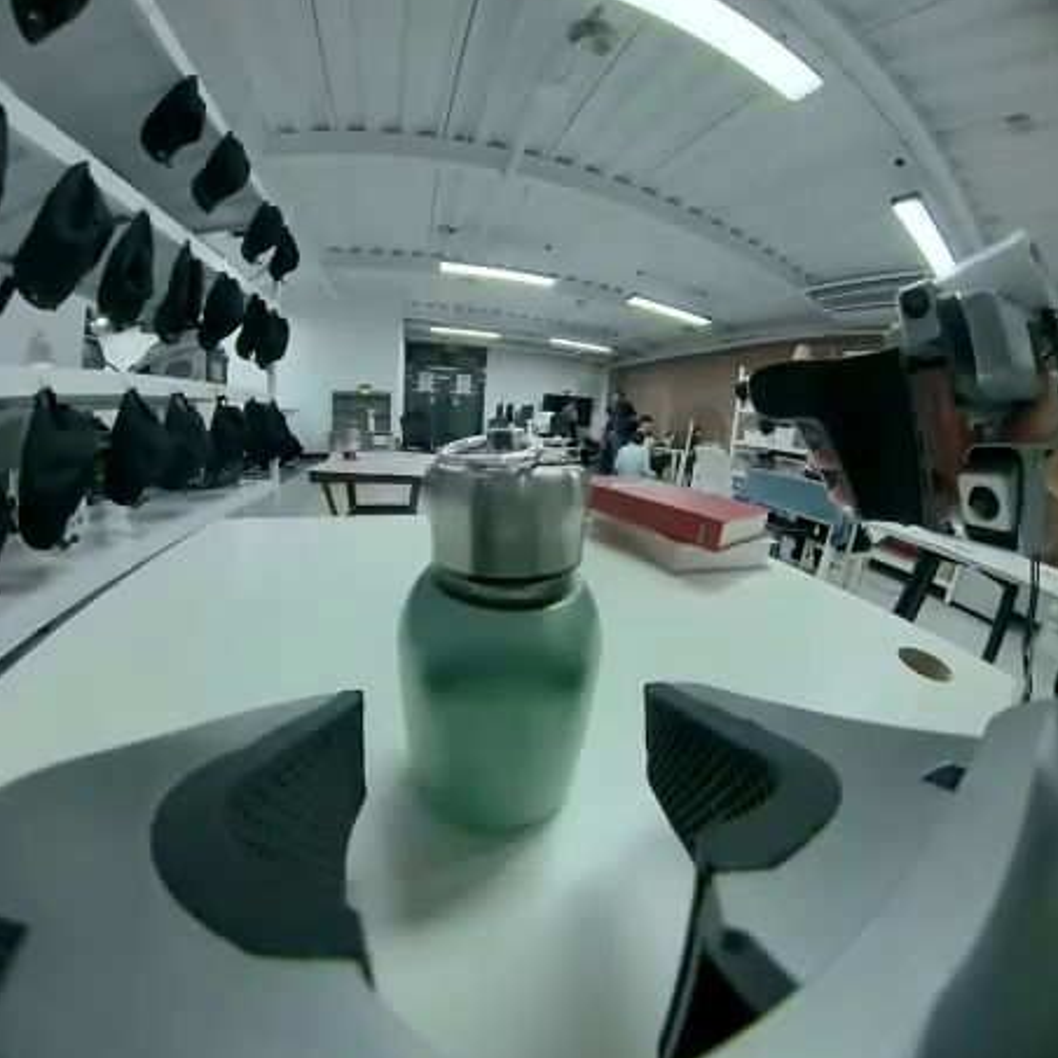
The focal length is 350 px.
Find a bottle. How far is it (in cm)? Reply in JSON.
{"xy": [497, 642], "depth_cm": 9.0}
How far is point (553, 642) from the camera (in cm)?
9.4
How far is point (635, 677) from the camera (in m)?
0.209
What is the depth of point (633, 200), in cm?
201.8
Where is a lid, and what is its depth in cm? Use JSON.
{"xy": [509, 513], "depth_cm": 8.6}
